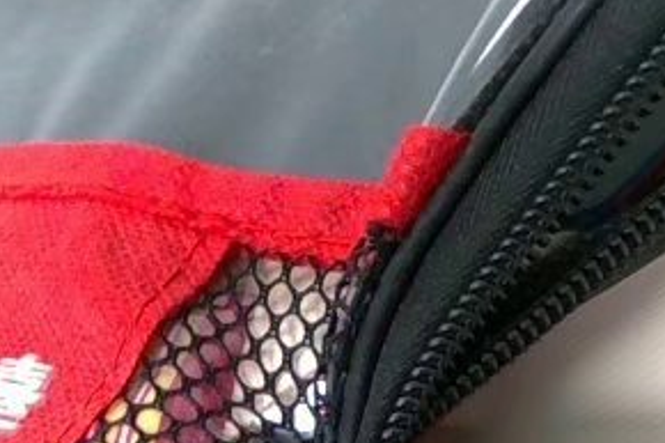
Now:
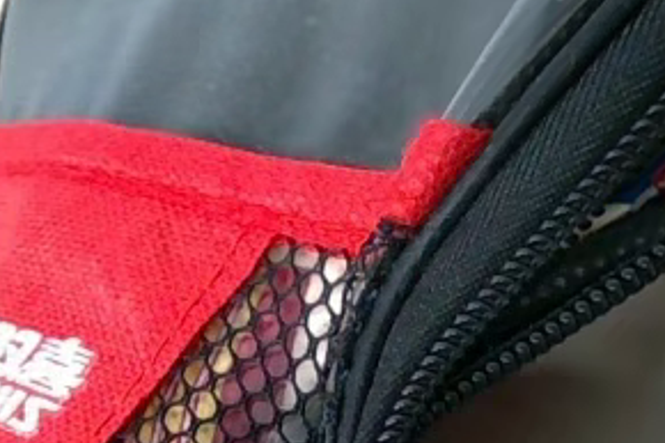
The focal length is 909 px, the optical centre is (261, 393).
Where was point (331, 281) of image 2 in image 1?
moved
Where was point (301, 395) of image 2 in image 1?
moved
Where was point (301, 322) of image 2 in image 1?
moved
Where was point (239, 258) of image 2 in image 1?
moved
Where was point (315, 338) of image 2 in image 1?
moved
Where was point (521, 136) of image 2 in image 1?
on the gripper
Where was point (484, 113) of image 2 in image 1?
on the gripper
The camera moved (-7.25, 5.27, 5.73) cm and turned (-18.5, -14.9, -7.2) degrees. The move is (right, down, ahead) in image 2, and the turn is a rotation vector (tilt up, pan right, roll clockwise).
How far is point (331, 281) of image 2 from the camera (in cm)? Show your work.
Same point in image 1: it moved, so can't triangulate
Estimated depth ≈ 9.6 cm
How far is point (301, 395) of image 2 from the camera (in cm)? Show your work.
Same point in image 1: it moved, so can't triangulate
Estimated depth ≈ 9.6 cm
